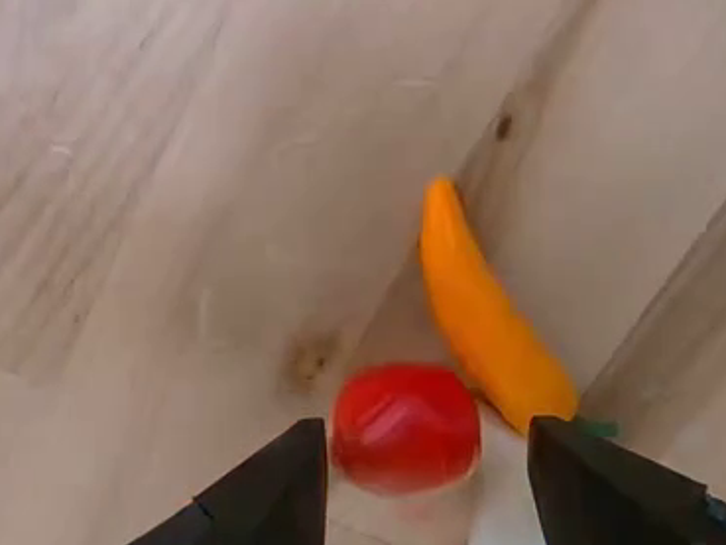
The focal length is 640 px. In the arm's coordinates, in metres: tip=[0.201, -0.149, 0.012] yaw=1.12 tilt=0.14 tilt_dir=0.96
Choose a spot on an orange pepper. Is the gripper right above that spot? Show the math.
Orange pepper: at (490, 333)
Spot straight below the gripper: (424, 451)
Offset right in the image ≈ 0.014 m
Offset up in the image ≈ 0.017 m
Image right, in the arm's axes = (cos(yaw), sin(yaw)) = (cos(1.12), sin(1.12)) = (0.436, 0.900)
Image up, in the arm's axes = (-sin(yaw), cos(yaw)) = (-0.900, 0.436)
Move = offset right × image right + offset up × image up = 0.014 × (0.436, 0.900) + 0.017 × (-0.900, 0.436) = (-0.009, 0.020) m
Goal = tip + move = (0.201, -0.149) + (-0.009, 0.020) = (0.192, -0.129) m
Distance to move = √((-0.009)² + 0.020²) = 0.022 m
Lined up (within 0.02 m)? 0.022 ≥ 0.02, so no
